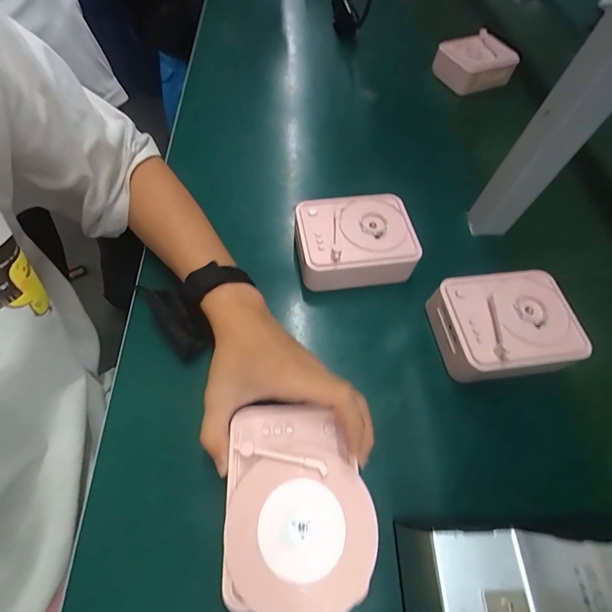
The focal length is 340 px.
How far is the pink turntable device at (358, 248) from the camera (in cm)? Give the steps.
Endpoints: (295, 242), (420, 243)
Real size ≈ 13.9 cm
Size in the image = √((420 − 295)² + (243 − 242)²) = 125 px
Depth = focal length × real size / size in the image = 340 × 13.9 / 125 = 37.8 cm
